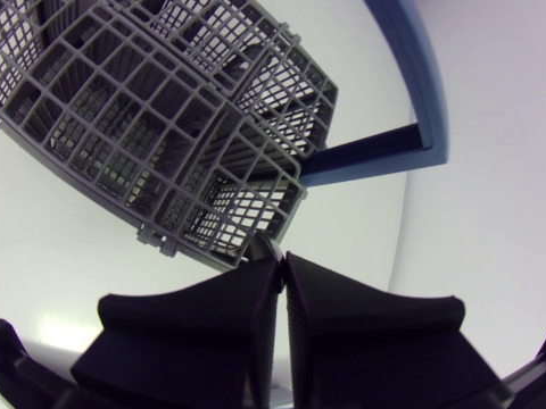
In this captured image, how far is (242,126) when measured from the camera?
0.446 feet

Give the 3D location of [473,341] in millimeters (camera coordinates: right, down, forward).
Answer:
(342, 246, 300)

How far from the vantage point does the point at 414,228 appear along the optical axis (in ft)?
1.548

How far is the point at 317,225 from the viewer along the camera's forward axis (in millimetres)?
333

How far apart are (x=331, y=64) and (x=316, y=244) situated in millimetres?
274

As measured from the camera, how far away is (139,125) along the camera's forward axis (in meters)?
0.186

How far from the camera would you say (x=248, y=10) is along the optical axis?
0.421ft

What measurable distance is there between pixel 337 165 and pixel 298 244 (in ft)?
0.663

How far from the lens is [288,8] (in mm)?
298

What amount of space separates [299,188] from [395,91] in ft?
1.594

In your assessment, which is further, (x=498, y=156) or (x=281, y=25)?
(x=498, y=156)

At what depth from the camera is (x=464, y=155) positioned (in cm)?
41.4

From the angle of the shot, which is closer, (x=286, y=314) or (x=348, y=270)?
(x=286, y=314)

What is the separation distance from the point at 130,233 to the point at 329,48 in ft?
1.240

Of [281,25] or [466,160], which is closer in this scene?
[281,25]

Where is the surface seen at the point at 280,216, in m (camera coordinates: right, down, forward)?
(0.004, 0.007, 0.144)

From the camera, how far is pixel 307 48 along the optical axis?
1.053ft
